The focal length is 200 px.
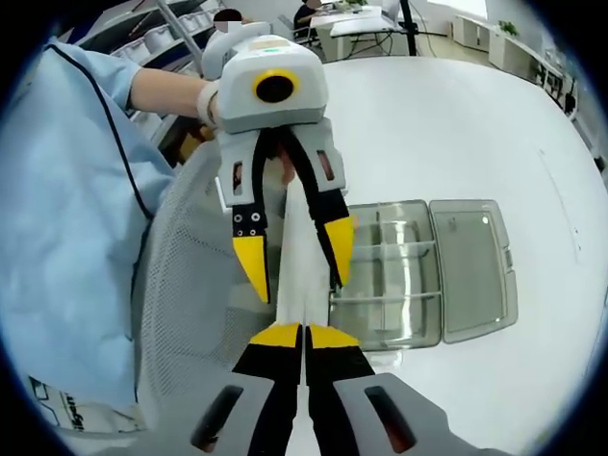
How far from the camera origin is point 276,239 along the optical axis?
0.32m

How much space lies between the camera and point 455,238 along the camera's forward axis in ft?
0.62

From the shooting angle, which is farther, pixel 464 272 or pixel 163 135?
pixel 163 135

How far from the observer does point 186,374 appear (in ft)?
0.55

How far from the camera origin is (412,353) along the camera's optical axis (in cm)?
17.8

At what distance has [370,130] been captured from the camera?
1.094ft

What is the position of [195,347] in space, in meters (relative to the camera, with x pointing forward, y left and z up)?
(0.205, 0.142, -0.156)

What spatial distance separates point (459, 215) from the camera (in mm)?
198

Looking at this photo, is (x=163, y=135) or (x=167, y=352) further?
(x=163, y=135)

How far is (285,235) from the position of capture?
298 mm

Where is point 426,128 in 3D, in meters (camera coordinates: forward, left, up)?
(0.297, -0.228, 0.188)

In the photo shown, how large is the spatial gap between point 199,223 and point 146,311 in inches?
5.22

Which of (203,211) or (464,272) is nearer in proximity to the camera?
(464,272)

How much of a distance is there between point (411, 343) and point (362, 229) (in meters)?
0.16

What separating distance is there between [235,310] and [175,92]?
0.33m

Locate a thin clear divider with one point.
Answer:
(298,277)

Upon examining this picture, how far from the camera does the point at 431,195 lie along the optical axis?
24.7 centimetres
